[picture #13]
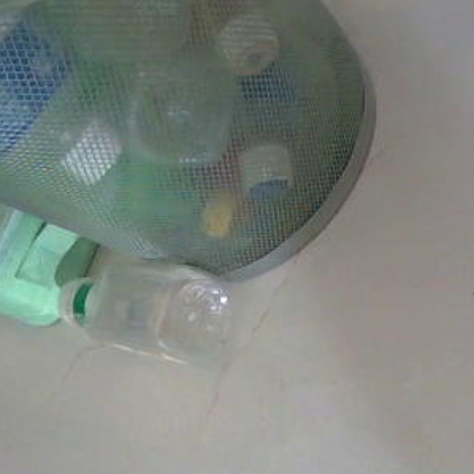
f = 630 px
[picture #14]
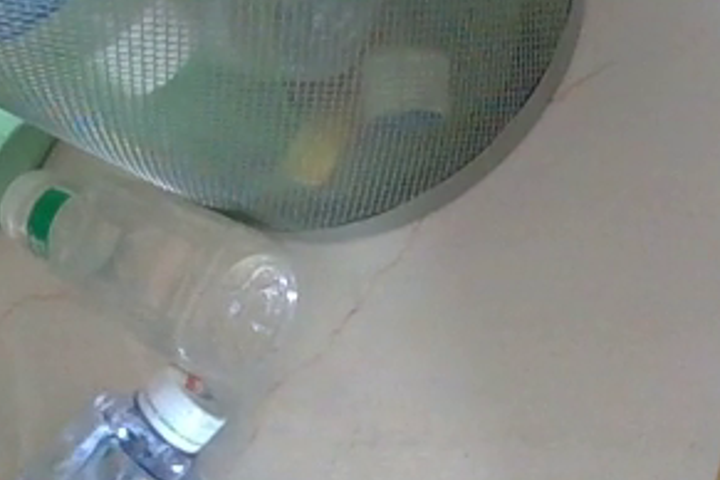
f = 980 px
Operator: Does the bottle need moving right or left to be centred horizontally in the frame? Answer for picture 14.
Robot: right
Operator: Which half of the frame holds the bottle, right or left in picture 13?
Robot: left
